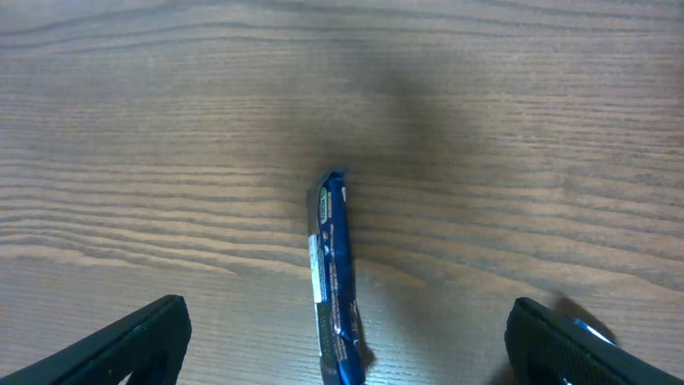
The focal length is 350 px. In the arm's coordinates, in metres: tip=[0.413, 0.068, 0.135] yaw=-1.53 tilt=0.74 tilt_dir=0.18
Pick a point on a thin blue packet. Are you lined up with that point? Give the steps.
Thin blue packet: at (336, 308)
Where the gripper would land if lowered straight down: (369, 302)
Error right in the image ≈ -0.018 m
Error up in the image ≈ -0.002 m
Image right, in the arm's axes = (cos(yaw), sin(yaw)) = (cos(-1.53), sin(-1.53)) = (0.041, -0.999)
Image up, in the arm's axes = (-sin(yaw), cos(yaw)) = (0.999, 0.041)
Move = error right × image right + error up × image up = -0.018 × (0.041, -0.999) + (-0.002) × (0.999, 0.041) = (-0.003, 0.018) m
New position = tip + move = (0.413, 0.068) + (-0.003, 0.018) = (0.410, 0.086) m
Length of the move = √((-0.003)² + 0.018²) = 0.018 m
Lined up (within 0.02 m)? 0.018 < 0.02, so yes
